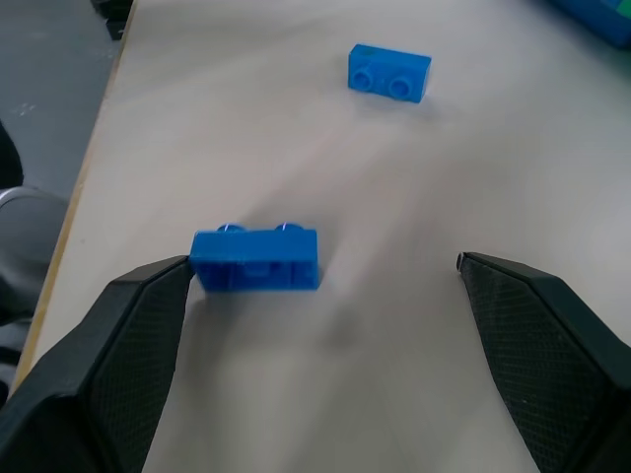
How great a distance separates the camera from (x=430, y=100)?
16.1 centimetres

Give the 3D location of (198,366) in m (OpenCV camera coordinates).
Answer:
(-0.027, 0.032, 0.096)

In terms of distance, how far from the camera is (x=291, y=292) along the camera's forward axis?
107 mm

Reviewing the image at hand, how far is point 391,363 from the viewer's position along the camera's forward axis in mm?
93

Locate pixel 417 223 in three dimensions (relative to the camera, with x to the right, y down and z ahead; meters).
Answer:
(0.033, -0.004, 0.119)

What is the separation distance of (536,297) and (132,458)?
0.076 metres

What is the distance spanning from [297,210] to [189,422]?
6.7 centimetres

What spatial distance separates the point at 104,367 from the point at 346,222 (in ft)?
0.262

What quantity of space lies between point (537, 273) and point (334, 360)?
4.9cm

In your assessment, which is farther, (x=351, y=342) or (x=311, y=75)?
(x=311, y=75)

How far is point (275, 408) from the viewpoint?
88mm

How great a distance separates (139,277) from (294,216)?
0.057 m

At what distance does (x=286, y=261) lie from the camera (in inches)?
3.65

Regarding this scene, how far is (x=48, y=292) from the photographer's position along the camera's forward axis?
10.4 centimetres

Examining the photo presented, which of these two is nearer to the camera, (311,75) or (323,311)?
(323,311)

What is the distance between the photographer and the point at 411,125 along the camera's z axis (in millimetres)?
153

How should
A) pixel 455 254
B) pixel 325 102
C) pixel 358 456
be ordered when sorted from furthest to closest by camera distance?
pixel 325 102 > pixel 455 254 > pixel 358 456

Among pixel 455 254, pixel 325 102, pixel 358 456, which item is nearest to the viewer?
pixel 358 456

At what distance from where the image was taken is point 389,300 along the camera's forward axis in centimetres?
10.3

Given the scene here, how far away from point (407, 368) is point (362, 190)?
0.061 meters

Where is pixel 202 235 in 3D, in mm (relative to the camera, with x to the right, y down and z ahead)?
(-27, 0, 97)

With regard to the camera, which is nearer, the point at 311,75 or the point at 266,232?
the point at 266,232

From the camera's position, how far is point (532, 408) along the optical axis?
0.232 ft
